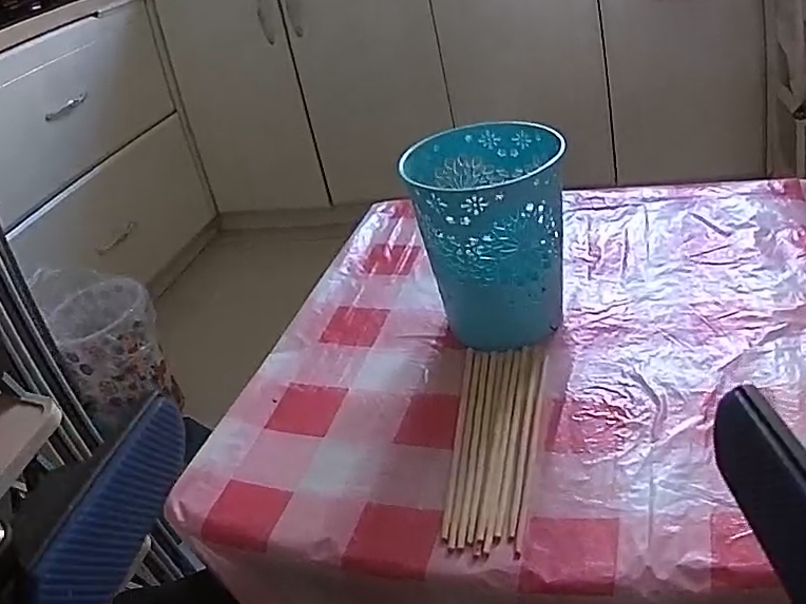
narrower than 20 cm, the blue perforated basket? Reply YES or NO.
YES.
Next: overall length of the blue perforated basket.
19.5 cm.
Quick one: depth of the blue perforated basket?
47.9 cm.
